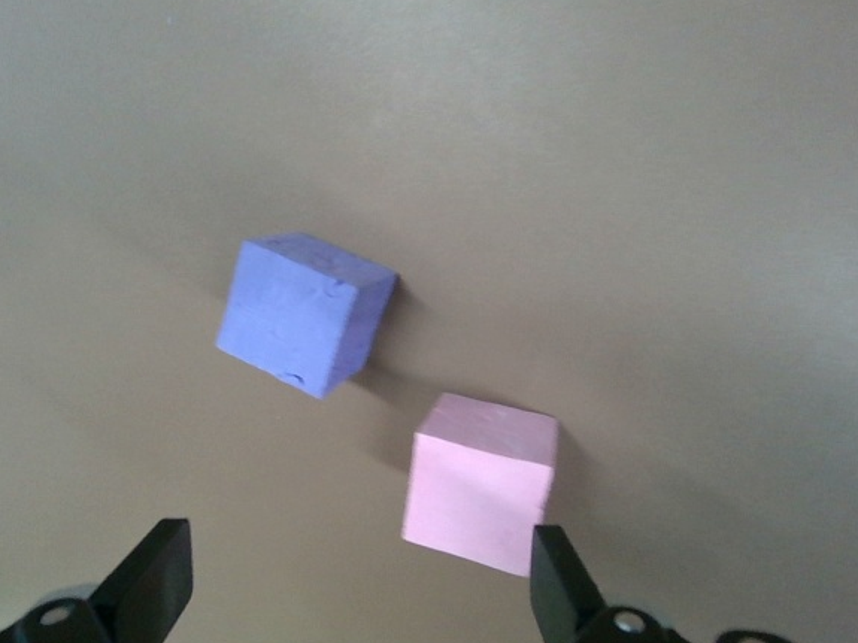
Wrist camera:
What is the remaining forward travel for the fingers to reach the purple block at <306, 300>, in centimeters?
11.4 cm.
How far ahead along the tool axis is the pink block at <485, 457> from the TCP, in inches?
Estimated 3.9 in.
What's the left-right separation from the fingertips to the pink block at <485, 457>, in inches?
Roughly 2.0 in to the right for the pink block at <485, 457>.
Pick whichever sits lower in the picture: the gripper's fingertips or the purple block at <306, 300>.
The gripper's fingertips are lower in the picture.
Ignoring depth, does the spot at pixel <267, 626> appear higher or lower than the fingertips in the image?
In the image, the spot at pixel <267, 626> appears lower than the fingertips.
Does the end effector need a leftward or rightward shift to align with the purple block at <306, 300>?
The answer is left.
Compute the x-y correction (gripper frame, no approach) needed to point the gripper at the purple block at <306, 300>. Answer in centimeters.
To line the gripper up with the purple block at <306, 300> in its own frame, it should move 3.3 cm to the left and 6.9 cm up.
